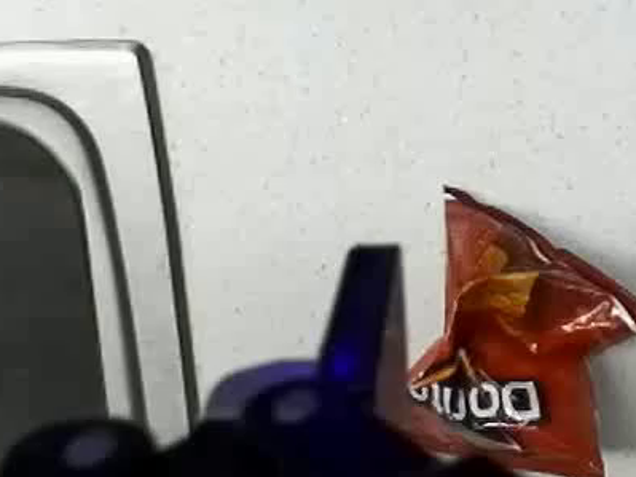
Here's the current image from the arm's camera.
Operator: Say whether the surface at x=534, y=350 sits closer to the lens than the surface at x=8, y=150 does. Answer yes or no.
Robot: yes
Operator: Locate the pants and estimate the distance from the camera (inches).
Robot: I don't see the pants anywhere in the frame.
